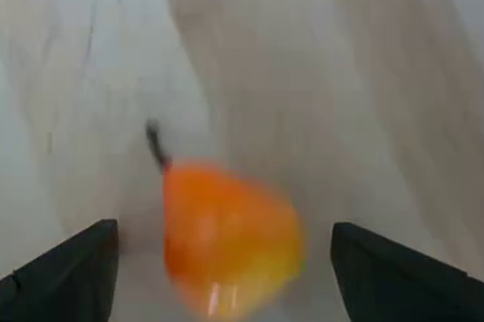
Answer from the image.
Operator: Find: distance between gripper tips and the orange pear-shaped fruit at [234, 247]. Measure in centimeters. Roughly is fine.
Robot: about 2 centimeters
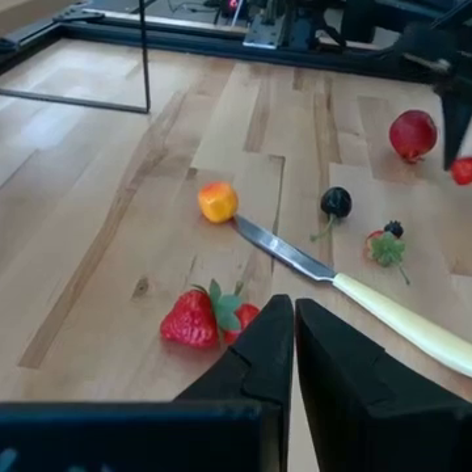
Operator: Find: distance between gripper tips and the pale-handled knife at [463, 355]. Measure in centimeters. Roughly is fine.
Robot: about 18 centimeters
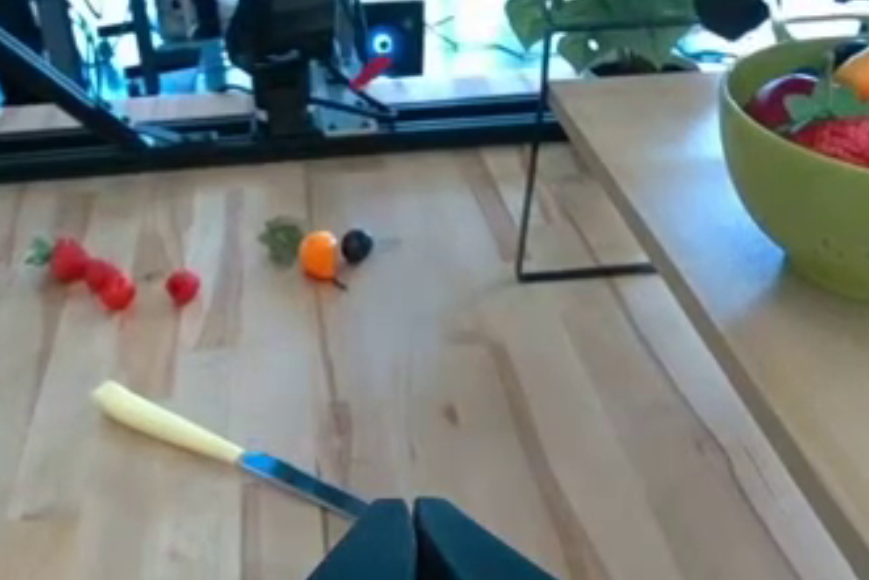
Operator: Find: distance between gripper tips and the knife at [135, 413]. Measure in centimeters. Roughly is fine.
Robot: about 43 centimeters
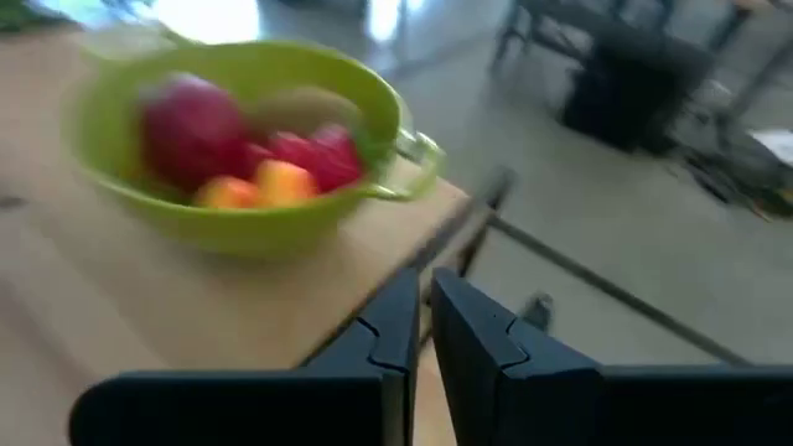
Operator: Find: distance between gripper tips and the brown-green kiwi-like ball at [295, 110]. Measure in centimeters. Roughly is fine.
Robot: about 19 centimeters
